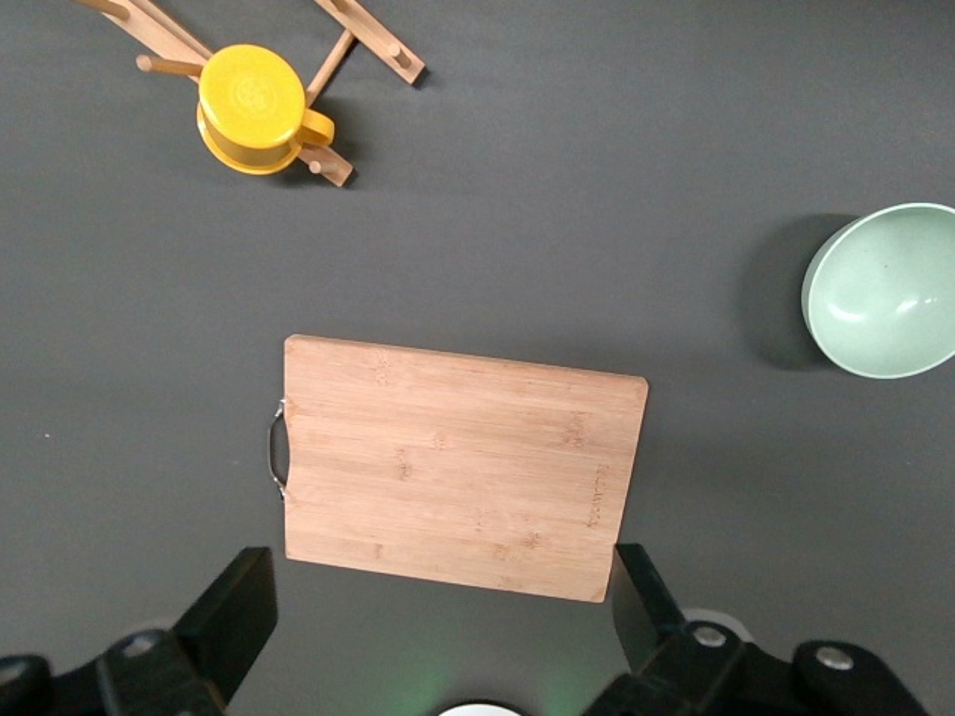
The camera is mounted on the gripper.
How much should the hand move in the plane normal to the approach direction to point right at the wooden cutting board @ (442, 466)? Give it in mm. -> 28 mm to the left / 68 mm down
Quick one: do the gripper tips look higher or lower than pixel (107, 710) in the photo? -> higher
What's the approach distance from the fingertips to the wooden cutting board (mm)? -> 381 mm
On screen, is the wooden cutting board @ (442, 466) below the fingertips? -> no
